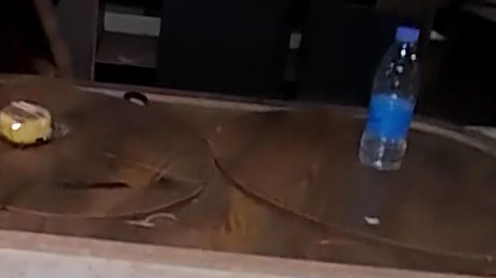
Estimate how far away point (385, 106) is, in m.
0.906
